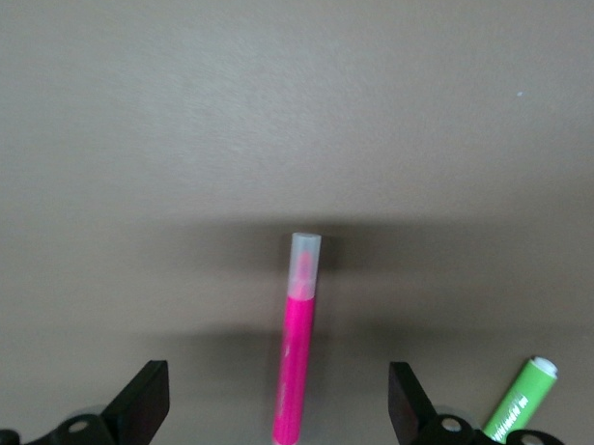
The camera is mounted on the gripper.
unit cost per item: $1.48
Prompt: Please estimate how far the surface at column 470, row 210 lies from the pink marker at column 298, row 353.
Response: 5.0 in.

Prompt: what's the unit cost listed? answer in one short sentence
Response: the unit cost is $1.48.

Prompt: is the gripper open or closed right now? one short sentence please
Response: the gripper is open.

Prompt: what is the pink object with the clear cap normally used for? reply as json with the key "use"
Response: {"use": "writing or drawing"}

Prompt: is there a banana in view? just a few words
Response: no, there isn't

